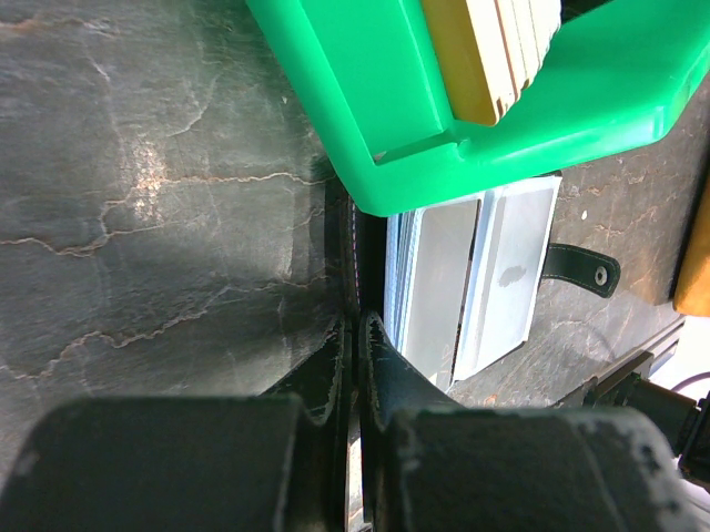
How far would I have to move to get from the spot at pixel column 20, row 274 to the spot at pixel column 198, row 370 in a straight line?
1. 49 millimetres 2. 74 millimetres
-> 1. 49 millimetres
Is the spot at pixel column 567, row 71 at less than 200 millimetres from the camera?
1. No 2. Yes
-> 2. Yes
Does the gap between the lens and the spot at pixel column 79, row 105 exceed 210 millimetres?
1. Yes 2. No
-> 2. No
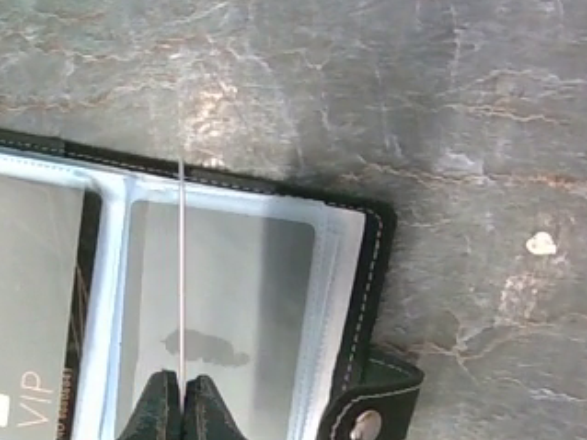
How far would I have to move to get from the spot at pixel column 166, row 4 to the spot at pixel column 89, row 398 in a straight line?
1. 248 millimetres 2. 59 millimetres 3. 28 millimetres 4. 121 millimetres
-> 4. 121 millimetres
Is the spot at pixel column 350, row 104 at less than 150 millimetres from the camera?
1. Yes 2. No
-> 2. No
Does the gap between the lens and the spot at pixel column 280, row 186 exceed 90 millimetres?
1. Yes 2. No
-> 1. Yes
